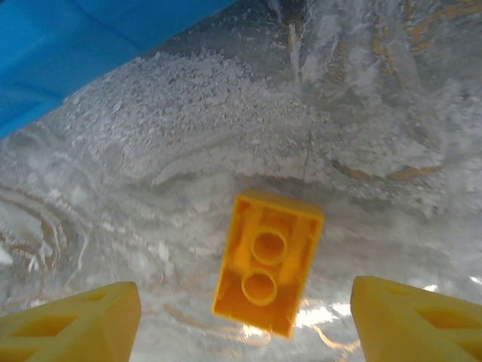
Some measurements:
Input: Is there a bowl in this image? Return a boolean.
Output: False
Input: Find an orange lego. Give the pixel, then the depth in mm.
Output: x=267, y=264, 108 mm
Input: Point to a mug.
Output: Not in this picture.
